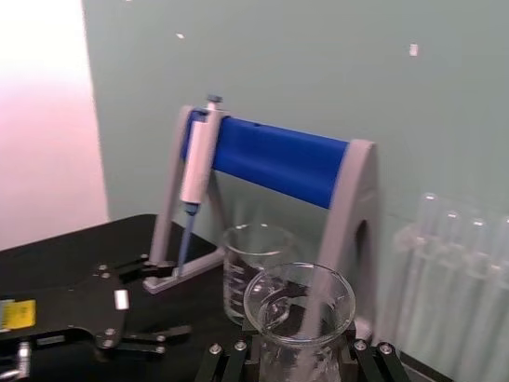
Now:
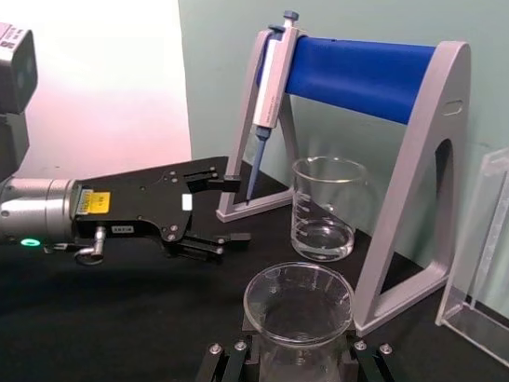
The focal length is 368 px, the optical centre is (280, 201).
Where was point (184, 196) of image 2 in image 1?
[118, 292]
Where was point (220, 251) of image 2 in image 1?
[161, 349]
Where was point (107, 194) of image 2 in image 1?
[31, 302]
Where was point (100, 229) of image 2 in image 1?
[24, 345]
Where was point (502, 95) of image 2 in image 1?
[404, 175]
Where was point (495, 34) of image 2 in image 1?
[393, 125]
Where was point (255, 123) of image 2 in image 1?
[183, 199]
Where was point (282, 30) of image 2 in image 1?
[206, 112]
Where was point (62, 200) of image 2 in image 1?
out of view
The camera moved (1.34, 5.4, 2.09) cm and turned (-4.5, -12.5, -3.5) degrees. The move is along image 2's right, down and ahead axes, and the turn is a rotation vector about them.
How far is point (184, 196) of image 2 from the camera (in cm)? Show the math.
Match in image 1: (118, 292)
Lens distortion: small
Corrected for the turn = (118, 292) rotated by (4.5, 12.5, 3.5) degrees = (204, 250)
Shift in y = 250 - 196 = 54 px
Pixels from centre = 250 - 201 = 49 px
Depth = (focal length * move down - pixels from centre * move ahead) / shift = (368 * 5.4 - 49 * 2.09) / 54 = (1987.2 - 102.41) / 54 = 1884.79 / 54 = 34.9 cm
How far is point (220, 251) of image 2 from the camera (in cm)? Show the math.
Match in image 1: (161, 349)
Lens distortion: small
Corrected for the turn = (161, 349) rotated by (4.5, 12.5, 3.5) degrees = (240, 306)
Shift in y = 306 - 251 = 55 px
Pixels from centre = 306 - 201 = 105 px
Depth = (focal length * move down - pixels from centre * move ahead) / shift = (368 * 5.4 - 105 * 2.09) / 55 = (1987.2 - 219.45) / 55 = 1767.75 / 55 = 32.1 cm
